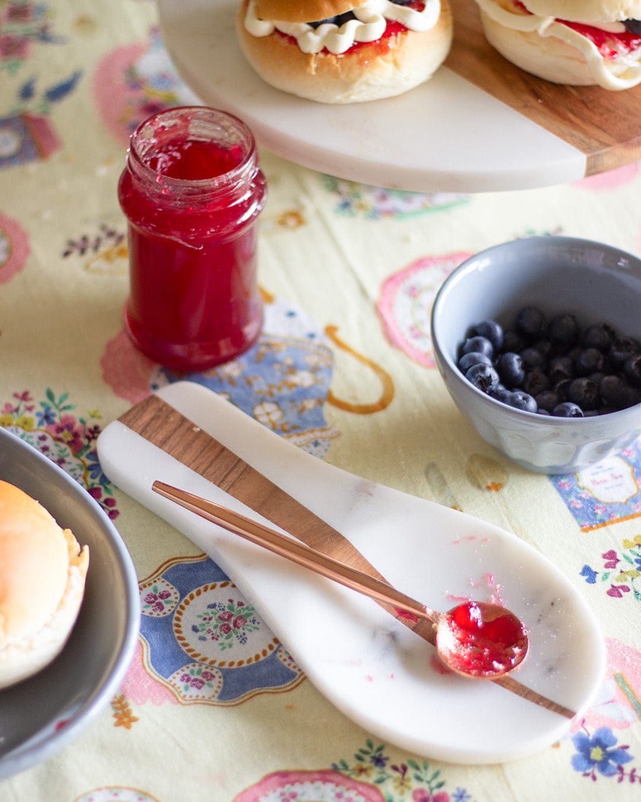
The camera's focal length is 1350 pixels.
From the image, the width of the glass jam jar at pixel column 192, row 236 is estimated at 52 millimetres.
Measured across, the copper spoon handle at pixel column 295, row 550 comes to 7 millimetres.
The distance separating the marble spoon rest at pixel column 386, row 550 and the copper spoon handle at pixel column 295, row 550 is roughly 36 millimetres.
The real-world length of the glass jam jar at pixel column 192, row 236 comes to approximately 107 millimetres.
